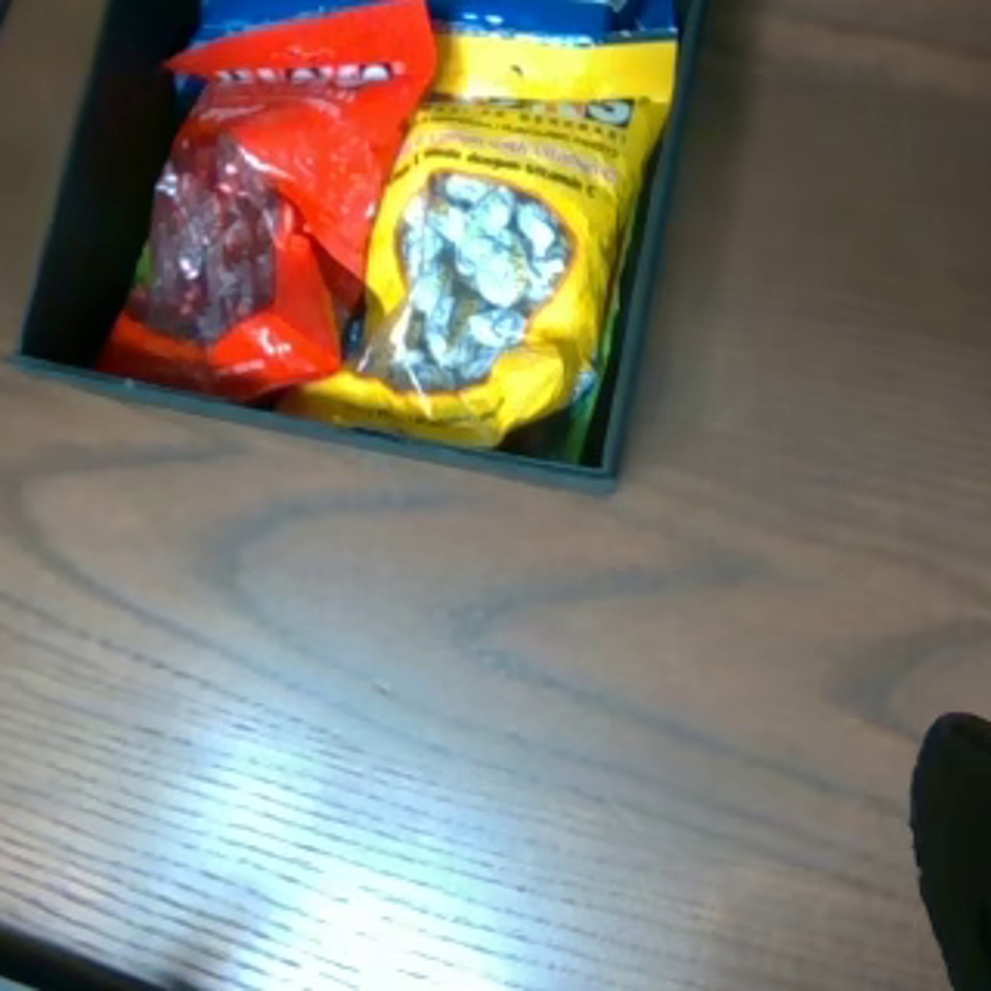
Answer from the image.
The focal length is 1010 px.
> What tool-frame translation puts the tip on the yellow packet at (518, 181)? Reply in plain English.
About 3 centimetres to the right, 1 centimetre up and 25 centimetres forward.
